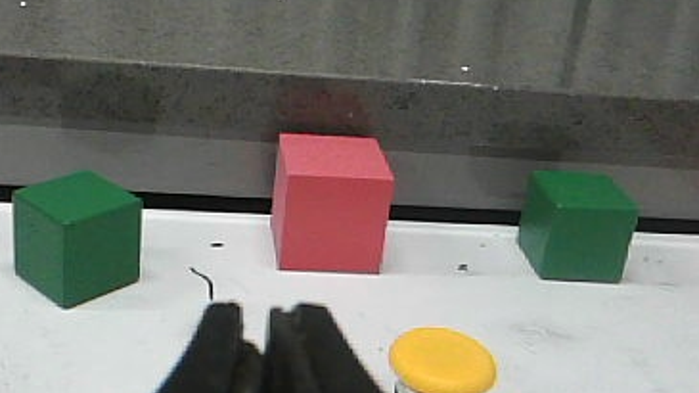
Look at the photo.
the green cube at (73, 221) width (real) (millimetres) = 65
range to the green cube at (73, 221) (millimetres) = 462
